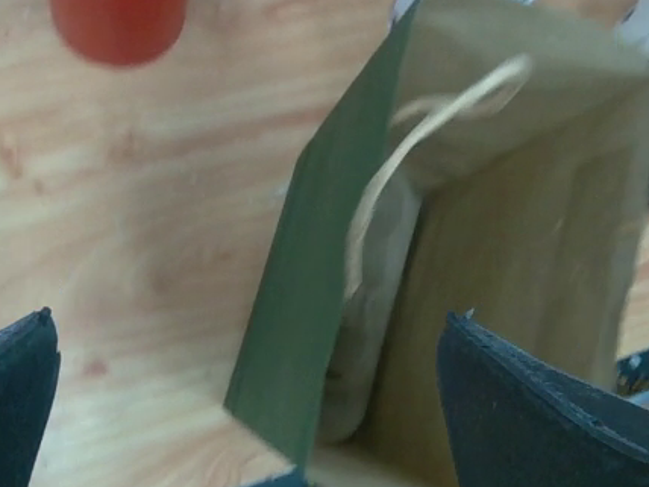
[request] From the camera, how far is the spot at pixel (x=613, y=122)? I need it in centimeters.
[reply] About 32.4 cm from the camera.
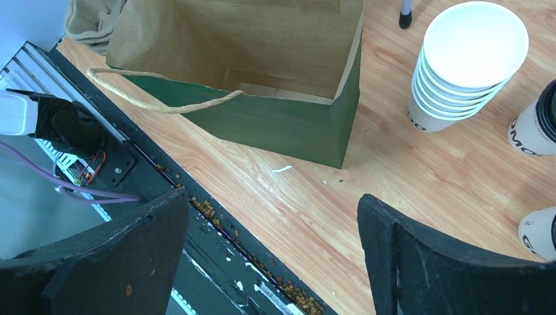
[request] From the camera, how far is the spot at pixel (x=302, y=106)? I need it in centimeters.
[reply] About 24.6 cm from the camera.
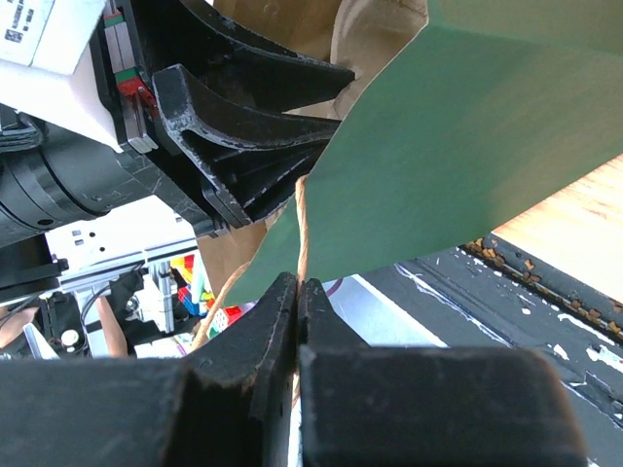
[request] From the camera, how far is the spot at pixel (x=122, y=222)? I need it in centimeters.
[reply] About 45.1 cm from the camera.
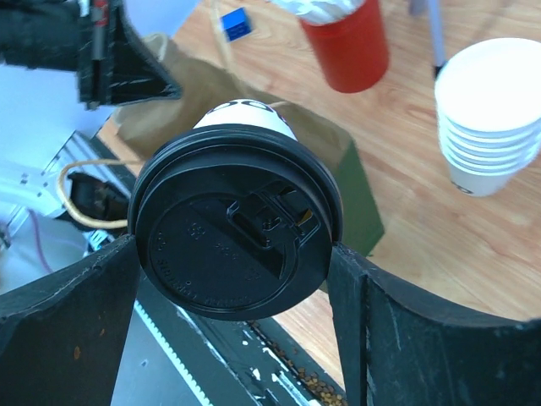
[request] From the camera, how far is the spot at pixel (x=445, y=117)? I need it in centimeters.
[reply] About 32.4 cm from the camera.
